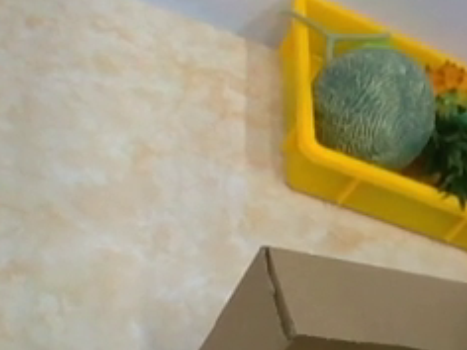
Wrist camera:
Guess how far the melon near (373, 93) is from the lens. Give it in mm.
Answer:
About 670 mm.
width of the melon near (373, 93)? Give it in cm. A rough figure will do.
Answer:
About 10 cm.
